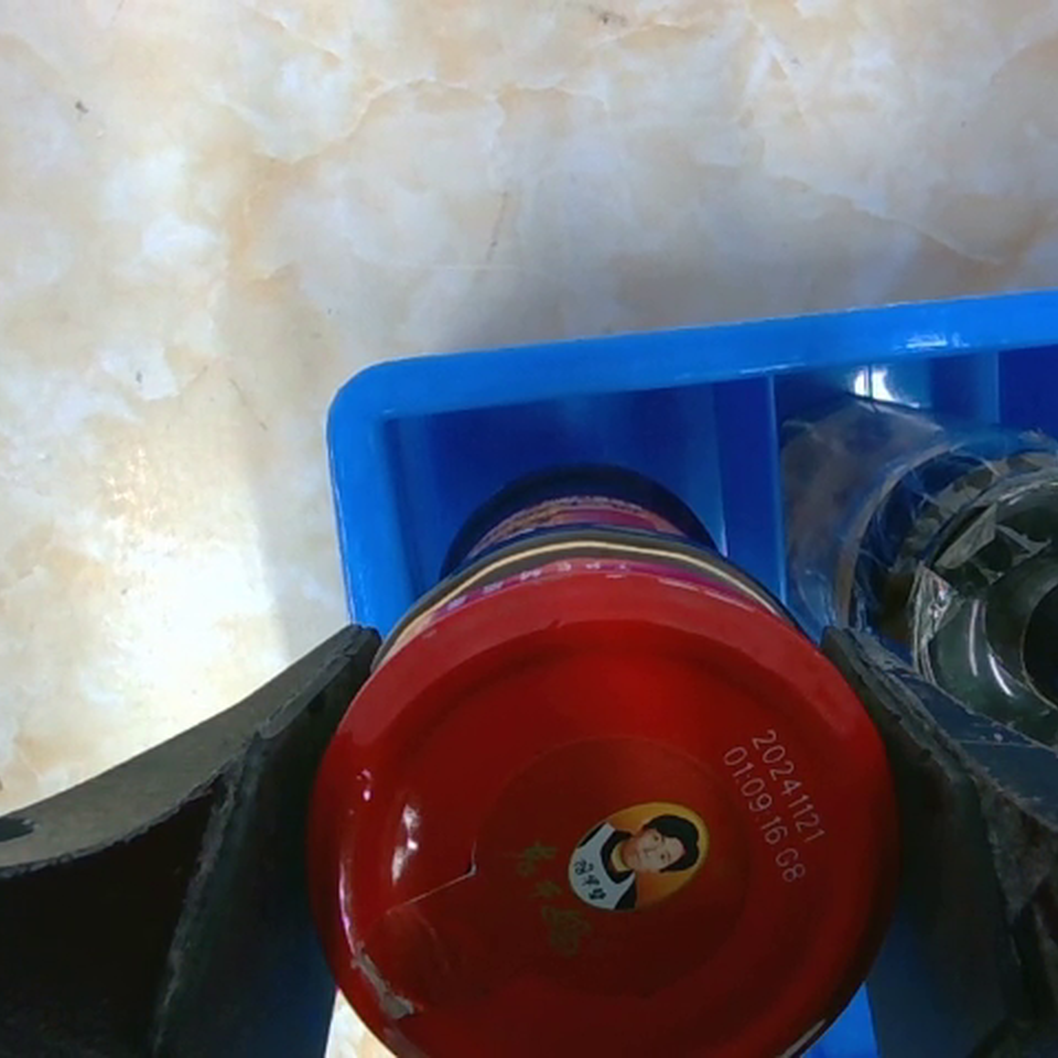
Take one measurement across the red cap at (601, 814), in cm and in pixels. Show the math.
Actual size ≈ 6.4 cm
Opposite edges: (311, 814), (895, 814)
Size in pixels = 895 - 311 = 584 px
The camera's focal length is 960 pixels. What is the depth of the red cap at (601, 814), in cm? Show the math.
Distance from the camera = focal length × actual size / size in pixels = 960 × 6.4 / 584 = 10.5 cm
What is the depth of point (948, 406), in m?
0.271
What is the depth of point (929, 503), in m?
0.171
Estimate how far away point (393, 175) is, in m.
0.249
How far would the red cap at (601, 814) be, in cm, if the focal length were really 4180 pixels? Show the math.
Distance from the camera = focal length × actual size / size in pixels = 4180 × 6.4 / 584 = 45.8 cm
